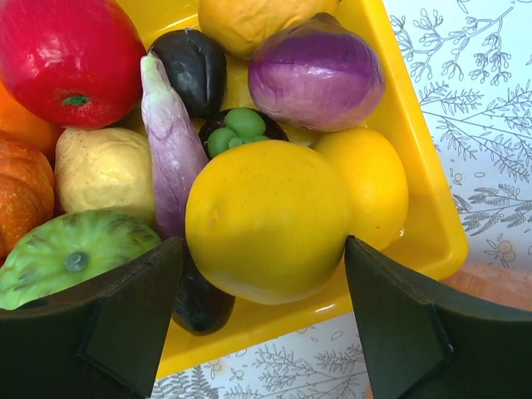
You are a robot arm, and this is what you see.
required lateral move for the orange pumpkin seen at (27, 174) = left
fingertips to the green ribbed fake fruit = 0.08 m
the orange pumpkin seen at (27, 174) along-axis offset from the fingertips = 0.03 m
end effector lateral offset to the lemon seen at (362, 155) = right 0.06 m
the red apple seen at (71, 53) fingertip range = 0.13 m
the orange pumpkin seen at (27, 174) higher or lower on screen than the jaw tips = higher
